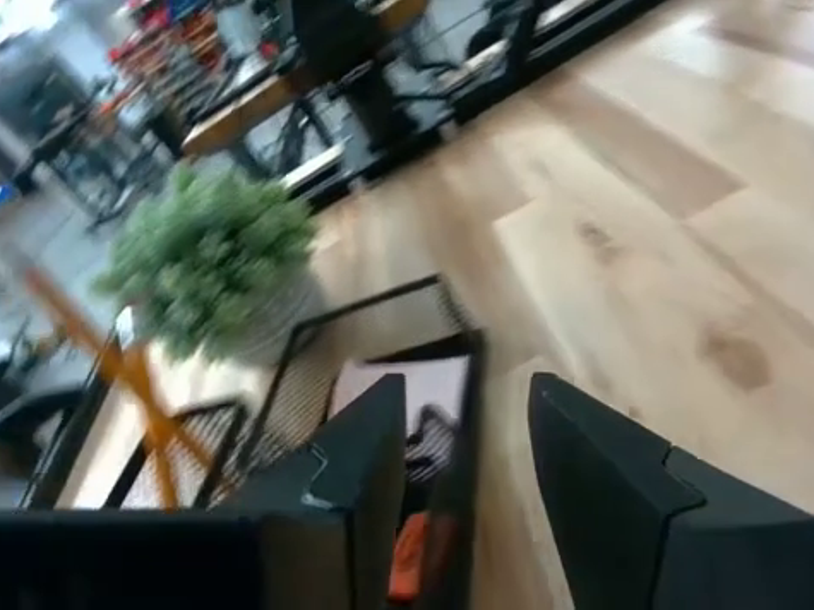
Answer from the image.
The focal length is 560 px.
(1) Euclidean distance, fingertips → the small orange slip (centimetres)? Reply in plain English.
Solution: Distance from the fingertips to the small orange slip: 12.9 cm.
